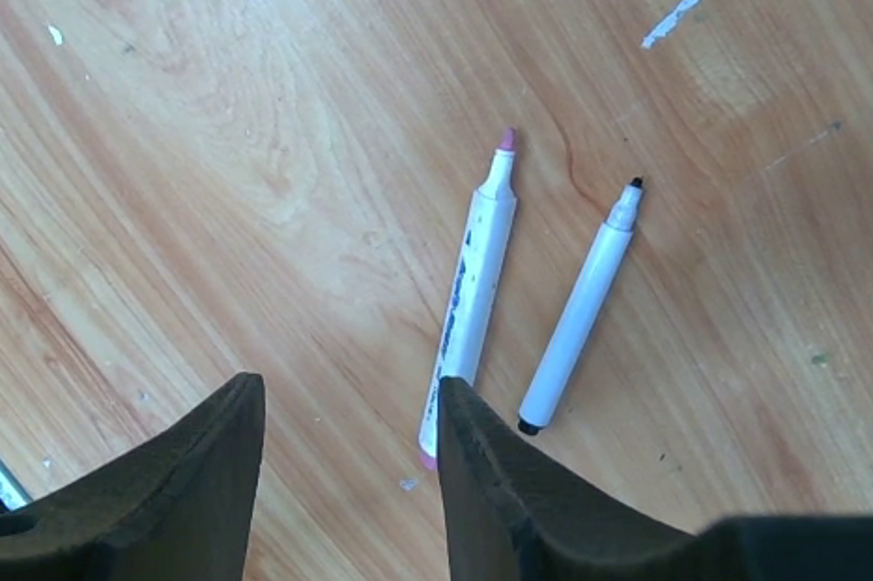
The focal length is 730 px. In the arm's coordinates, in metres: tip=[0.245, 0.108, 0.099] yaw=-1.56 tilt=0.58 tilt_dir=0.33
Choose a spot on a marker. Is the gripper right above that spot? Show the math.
Marker: pixel (615, 234)
Going straight down, the gripper lands at: (414, 277)
Offset right in the picture ≈ 0.058 m
Offset up in the picture ≈ 0.019 m
Picture right, in the arm's axes = (cos(yaw), sin(yaw)) = (cos(-1.56), sin(-1.56)) = (0.011, -1.000)
Picture up, in the arm's axes = (-sin(yaw), cos(yaw)) = (1.000, 0.011)
Move = offset right · picture right + offset up · picture up = 0.058 · (0.011, -1.000) + 0.019 · (1.000, 0.011) = (0.020, -0.058) m
Goal = tip + move = (0.245, 0.108) + (0.020, -0.058) = (0.265, 0.050) m
Length of the move = √(0.020² + (-0.058)²) = 0.061 m
Lined up (within 0.02 m)? 0.061 ≥ 0.02, so no
